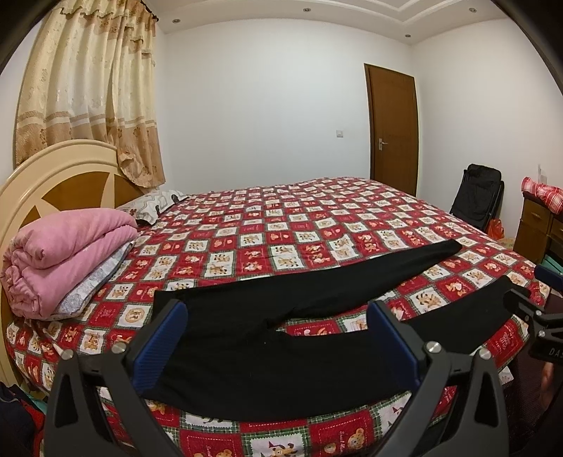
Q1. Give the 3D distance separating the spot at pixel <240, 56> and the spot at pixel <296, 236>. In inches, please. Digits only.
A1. 94.3

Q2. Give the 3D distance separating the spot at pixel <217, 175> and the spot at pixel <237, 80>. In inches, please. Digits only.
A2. 46.0

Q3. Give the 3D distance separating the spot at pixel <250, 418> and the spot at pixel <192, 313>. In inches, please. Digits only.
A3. 9.2

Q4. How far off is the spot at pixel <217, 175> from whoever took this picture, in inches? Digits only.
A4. 92.3

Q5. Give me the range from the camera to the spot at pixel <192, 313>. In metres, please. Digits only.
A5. 0.386

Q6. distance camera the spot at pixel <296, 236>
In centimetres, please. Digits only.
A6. 74.8

